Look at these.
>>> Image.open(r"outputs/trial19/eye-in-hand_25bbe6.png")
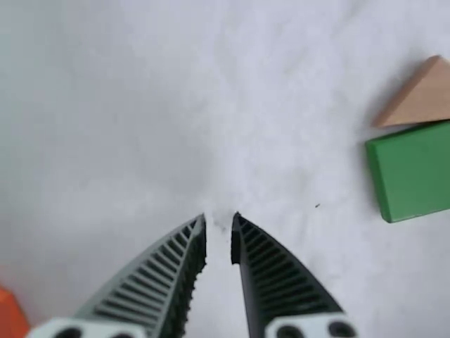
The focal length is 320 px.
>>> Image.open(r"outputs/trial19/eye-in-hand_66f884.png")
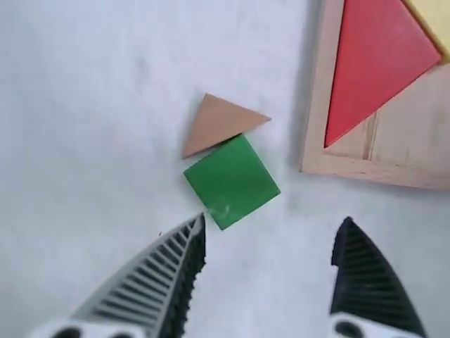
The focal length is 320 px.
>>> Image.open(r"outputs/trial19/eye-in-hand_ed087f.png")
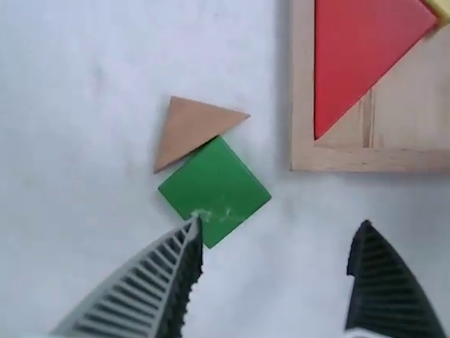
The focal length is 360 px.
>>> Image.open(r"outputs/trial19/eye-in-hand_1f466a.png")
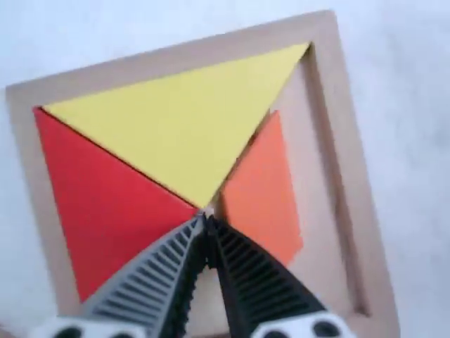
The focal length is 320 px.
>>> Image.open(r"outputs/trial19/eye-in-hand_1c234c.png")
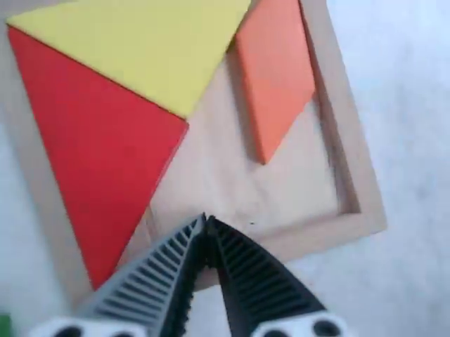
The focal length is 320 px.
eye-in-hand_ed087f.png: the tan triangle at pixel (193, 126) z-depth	148 mm
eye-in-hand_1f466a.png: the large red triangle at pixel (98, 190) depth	118 mm
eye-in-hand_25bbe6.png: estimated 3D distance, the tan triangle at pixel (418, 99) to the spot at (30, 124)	157 mm
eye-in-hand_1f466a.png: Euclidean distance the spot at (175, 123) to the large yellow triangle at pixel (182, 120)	3 mm
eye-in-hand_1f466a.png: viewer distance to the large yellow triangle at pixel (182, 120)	116 mm
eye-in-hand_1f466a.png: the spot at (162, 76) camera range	117 mm
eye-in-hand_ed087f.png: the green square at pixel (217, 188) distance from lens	149 mm
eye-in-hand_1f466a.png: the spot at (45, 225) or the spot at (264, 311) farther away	The spot at (45, 225)
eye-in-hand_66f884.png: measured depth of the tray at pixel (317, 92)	147 mm
